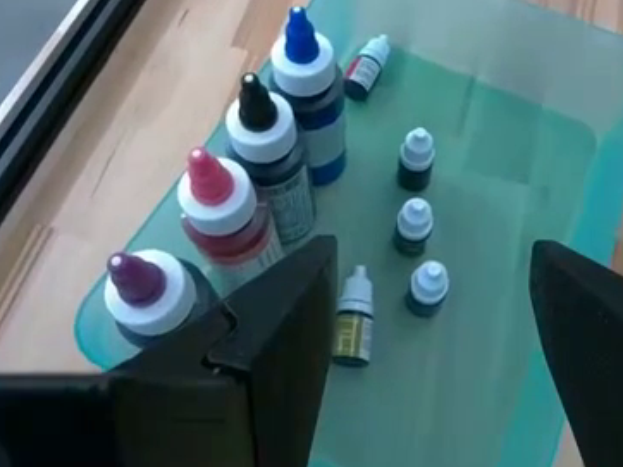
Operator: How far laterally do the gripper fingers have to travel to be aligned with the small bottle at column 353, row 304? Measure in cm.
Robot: 3.1 centimetres left
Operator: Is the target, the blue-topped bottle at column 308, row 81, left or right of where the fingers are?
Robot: Left
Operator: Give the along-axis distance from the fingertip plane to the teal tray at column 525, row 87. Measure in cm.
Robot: 25.2 centimetres
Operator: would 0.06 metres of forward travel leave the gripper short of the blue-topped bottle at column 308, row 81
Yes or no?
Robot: Yes
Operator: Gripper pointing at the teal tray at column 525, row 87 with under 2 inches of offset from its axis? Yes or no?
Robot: No
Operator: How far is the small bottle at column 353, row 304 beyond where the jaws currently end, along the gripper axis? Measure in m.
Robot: 0.138 metres
